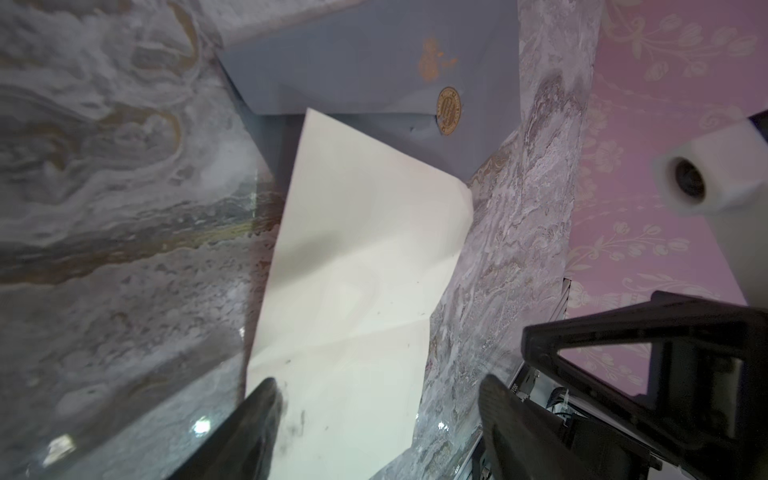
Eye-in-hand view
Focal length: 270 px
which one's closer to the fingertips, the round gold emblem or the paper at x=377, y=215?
The paper.
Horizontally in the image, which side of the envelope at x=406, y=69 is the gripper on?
Left.
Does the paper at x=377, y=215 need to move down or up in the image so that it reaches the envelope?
Up.
